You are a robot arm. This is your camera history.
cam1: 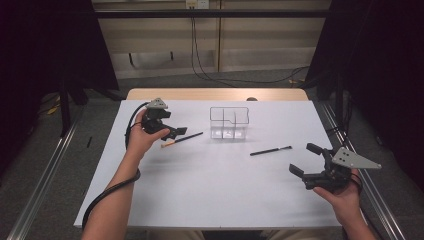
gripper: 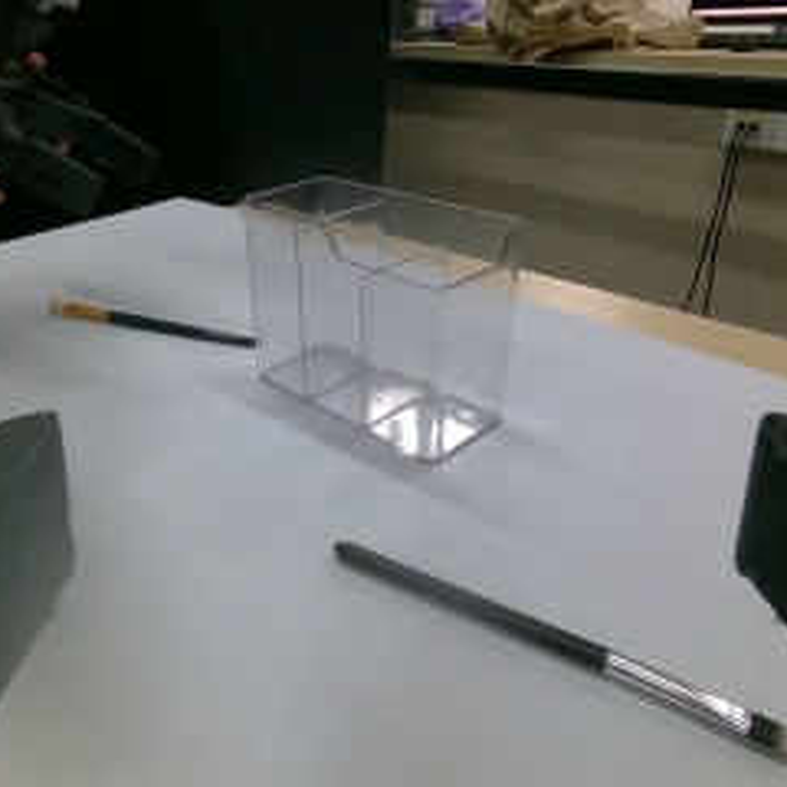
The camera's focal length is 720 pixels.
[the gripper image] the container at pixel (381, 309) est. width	5.2 inches.
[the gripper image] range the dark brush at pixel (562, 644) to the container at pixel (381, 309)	5.8 inches.
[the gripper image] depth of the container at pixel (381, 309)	12.0 inches.
